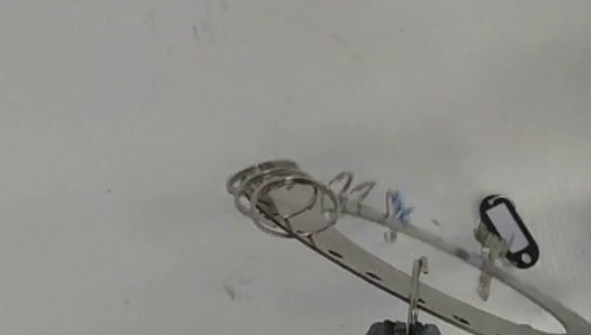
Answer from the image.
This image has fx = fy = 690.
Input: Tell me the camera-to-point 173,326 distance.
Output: Approx. 17.6 inches.
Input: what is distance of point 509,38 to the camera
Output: Approx. 15.9 inches.
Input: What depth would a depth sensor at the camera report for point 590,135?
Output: Approx. 15.2 inches.
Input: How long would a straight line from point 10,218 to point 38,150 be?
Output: Approx. 1.9 inches.
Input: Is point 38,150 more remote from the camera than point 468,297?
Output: Yes.
